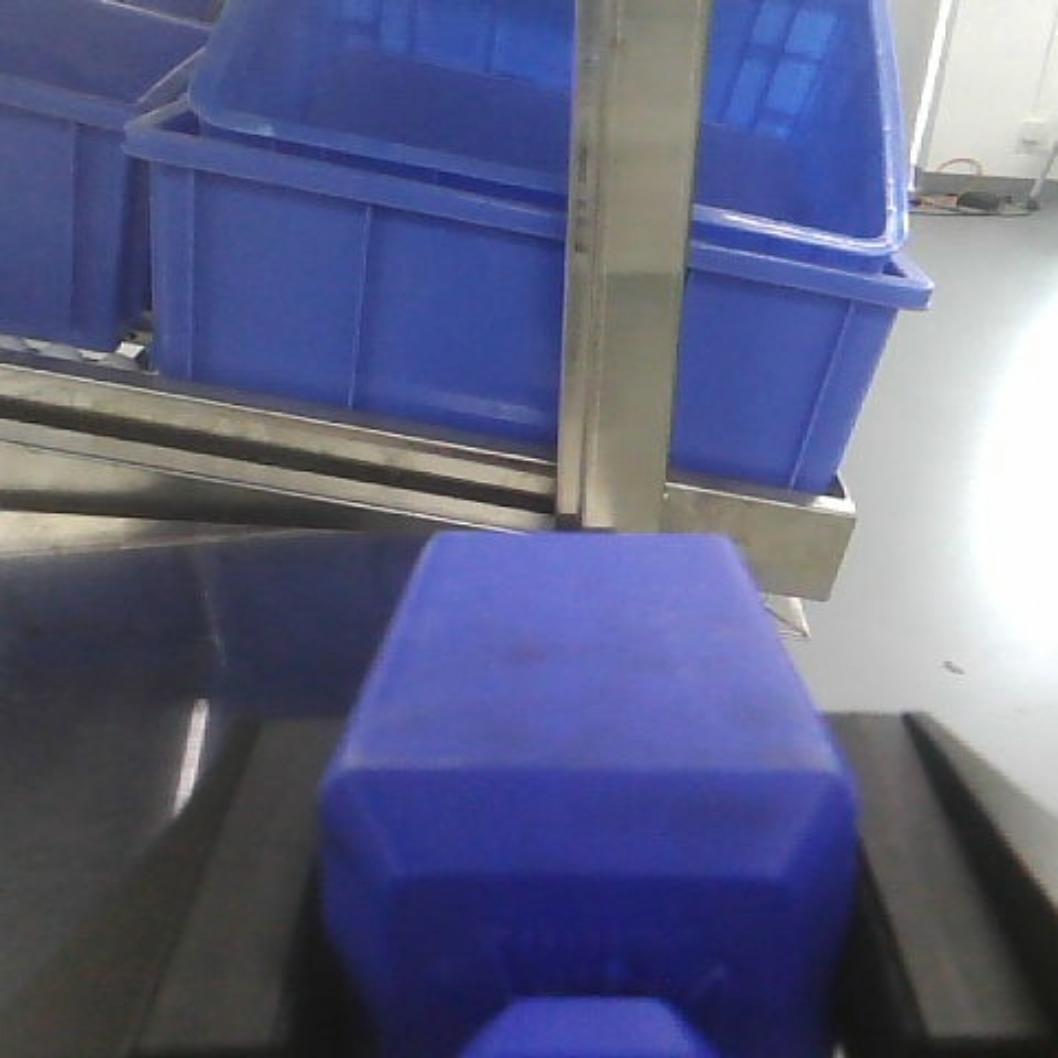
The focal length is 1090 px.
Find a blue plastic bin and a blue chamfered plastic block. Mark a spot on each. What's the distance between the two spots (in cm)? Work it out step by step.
Blue plastic bin: pixel (12, 197), depth ≈ 67.9 cm
Blue chamfered plastic block: pixel (589, 794), depth ≈ 7.8 cm
Offset across the image ≈ 40.7 cm
Depth offset = 67.9 - 7.8 = 60.1 cm
Distance = √(offset across the image² + depth offset²) = √(40.7² + 60.1²) = 72.6 cm
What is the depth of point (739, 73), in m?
0.885
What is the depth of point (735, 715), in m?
0.086
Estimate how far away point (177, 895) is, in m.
0.082
